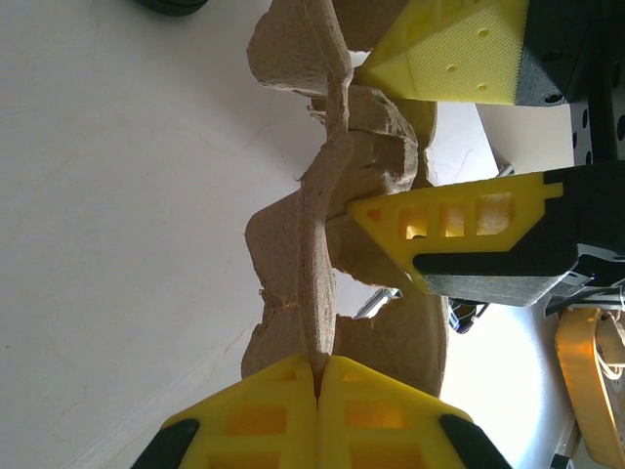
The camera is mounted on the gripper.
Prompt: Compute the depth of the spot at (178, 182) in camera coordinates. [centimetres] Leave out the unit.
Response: 32.6

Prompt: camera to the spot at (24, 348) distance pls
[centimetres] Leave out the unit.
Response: 24.9

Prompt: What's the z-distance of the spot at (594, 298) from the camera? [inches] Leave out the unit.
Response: 27.7

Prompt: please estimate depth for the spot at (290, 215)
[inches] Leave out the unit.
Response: 4.0

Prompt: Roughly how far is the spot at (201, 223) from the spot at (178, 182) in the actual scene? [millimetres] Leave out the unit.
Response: 40

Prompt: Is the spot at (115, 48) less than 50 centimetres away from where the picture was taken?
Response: Yes

